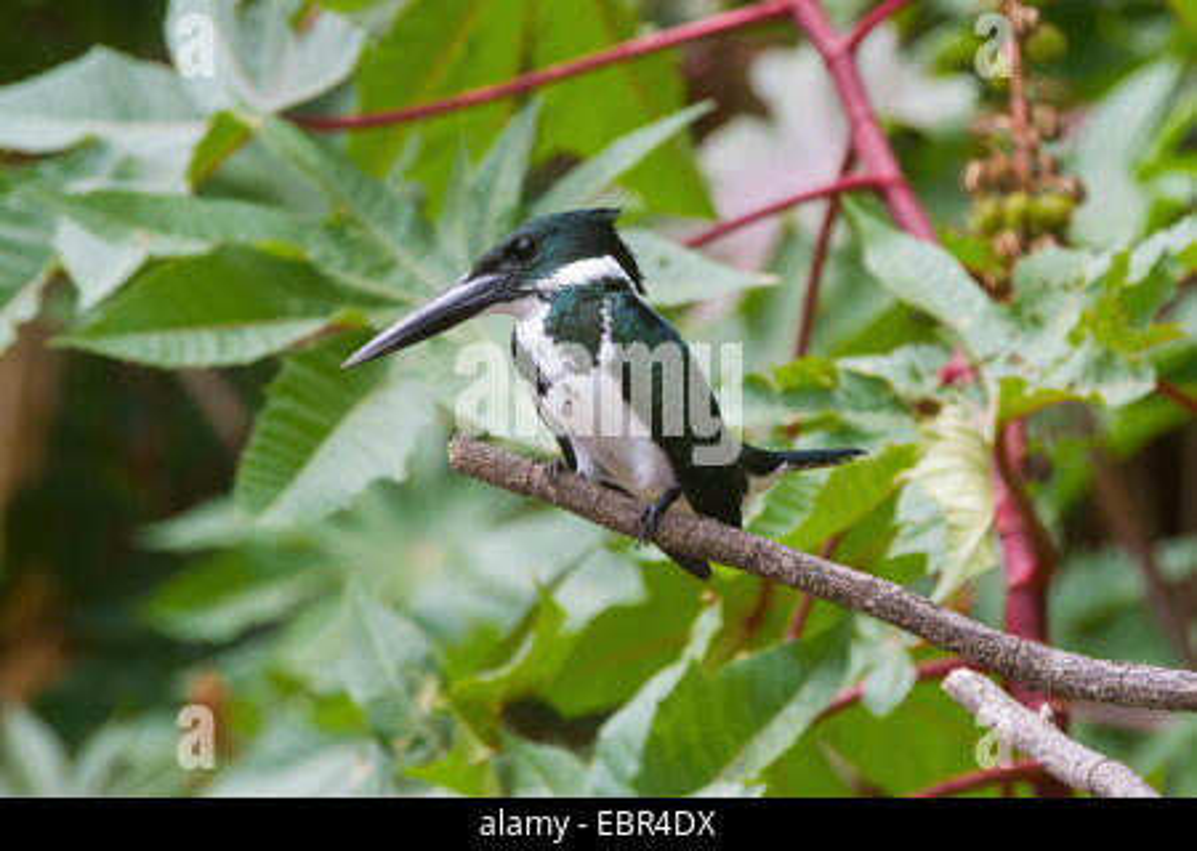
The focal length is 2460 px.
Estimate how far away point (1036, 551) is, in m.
1.205
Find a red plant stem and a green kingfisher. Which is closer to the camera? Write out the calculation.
Red plant stem: pixel (1025, 573), depth ~ 120.5 cm
Green kingfisher: pixel (605, 373), depth ~ 92.0 cm
Comparison: 92.0 < 120.5
Closer: green kingfisher
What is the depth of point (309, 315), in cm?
135.8
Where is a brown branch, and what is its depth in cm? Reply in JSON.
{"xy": [1044, 740], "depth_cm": 86.9}
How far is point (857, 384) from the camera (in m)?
1.276
